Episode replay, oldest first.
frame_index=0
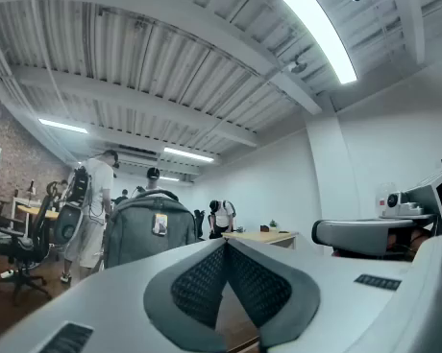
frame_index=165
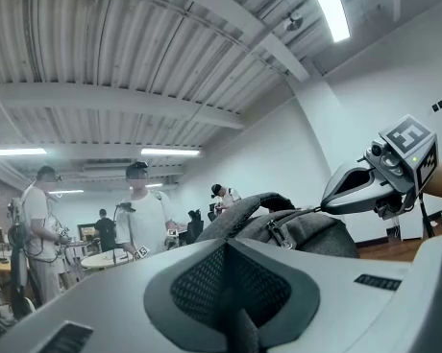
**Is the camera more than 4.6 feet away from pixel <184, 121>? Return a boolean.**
True

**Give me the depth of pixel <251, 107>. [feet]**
I'd say 9.5 feet.

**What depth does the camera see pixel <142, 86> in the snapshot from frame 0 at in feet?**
The depth is 6.4 feet.

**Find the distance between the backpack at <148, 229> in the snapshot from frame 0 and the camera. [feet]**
Roughly 1.3 feet from the viewpoint.

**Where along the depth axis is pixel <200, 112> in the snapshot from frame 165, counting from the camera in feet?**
Approximately 7.9 feet.

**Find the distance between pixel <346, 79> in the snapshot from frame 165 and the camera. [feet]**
Estimated at 5.0 feet.

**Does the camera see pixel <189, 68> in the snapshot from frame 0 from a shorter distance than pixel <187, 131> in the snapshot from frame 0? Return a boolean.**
True

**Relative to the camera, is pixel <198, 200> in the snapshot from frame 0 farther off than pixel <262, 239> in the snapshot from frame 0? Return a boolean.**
True

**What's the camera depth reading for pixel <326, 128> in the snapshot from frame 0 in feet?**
Close to 6.3 feet.

